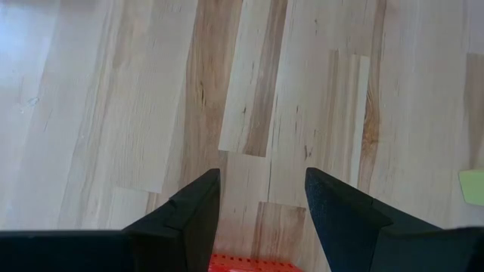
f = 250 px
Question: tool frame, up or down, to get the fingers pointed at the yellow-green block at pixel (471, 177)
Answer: down

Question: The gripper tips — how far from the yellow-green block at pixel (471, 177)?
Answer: about 221 millimeters

